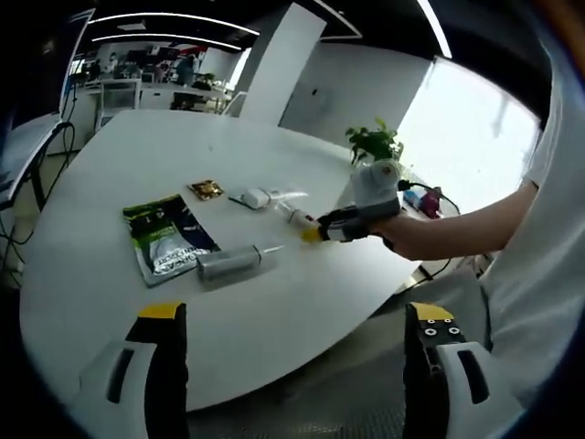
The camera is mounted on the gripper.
From the camera's viewpoint, the farther of the green packet seen at (x=164, y=239) and the point at (x=327, y=121) is the point at (x=327, y=121).
Looking at the grey tube seen at (x=227, y=262) and the potted plant seen at (x=372, y=144), what sits nearer the lens is the grey tube.
The larger tube seen at (x=260, y=196) and the potted plant seen at (x=372, y=144) sit about 89.2 centimetres from each other.
Checking the point at (x=335, y=136) against the larger tube seen at (x=260, y=196), the farther from the camera turns out to be the point at (x=335, y=136).
